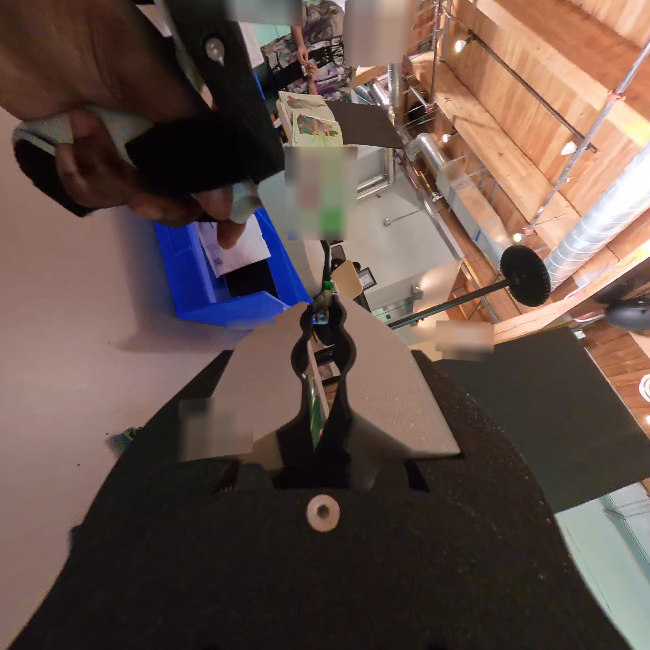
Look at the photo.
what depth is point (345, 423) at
2.9 inches

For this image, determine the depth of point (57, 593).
1.7 inches

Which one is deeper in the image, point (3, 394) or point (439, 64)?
point (439, 64)

